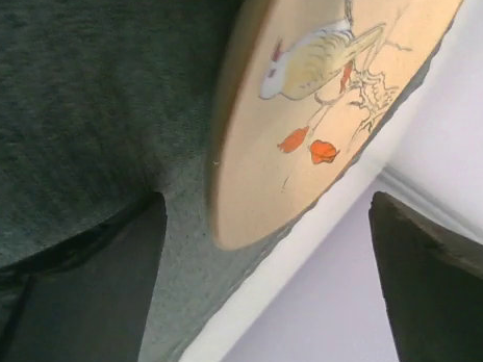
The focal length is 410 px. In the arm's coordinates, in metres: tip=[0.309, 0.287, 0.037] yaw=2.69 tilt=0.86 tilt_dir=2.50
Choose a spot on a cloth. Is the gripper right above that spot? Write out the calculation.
Cloth: pixel (86, 14)
Going straight down, the gripper lands at: (206, 148)
Error right in the picture ~ -0.021 m
Error up in the picture ~ 0.081 m
Picture right, in the arm's axes = (cos(yaw), sin(yaw)) = (cos(2.69), sin(2.69)) = (-0.900, 0.436)
Picture up, in the arm's axes = (-sin(yaw), cos(yaw)) = (-0.436, -0.900)
Move = error right * picture right + error up * picture up = -0.021 * (-0.900, 0.436) + 0.081 * (-0.436, -0.900) = (-0.016, -0.082) m
New position = tip + move = (0.309, 0.287) + (-0.016, -0.082) = (0.293, 0.205) m
Distance to move = sqrt((-0.016)**2 + (-0.082)**2) = 0.084 m
Lined up (within 0.02 m)? 0.084 >= 0.02, so no
